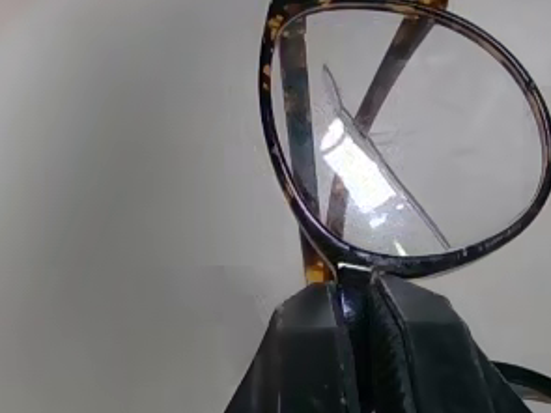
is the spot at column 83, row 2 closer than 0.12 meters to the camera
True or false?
false

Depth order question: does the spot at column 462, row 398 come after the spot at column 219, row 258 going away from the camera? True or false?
false

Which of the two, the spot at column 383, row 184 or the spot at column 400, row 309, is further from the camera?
the spot at column 383, row 184

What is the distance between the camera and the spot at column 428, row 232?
0.118 meters

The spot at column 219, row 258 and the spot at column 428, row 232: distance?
0.073 meters

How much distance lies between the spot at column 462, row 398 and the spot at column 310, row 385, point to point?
0.014 meters

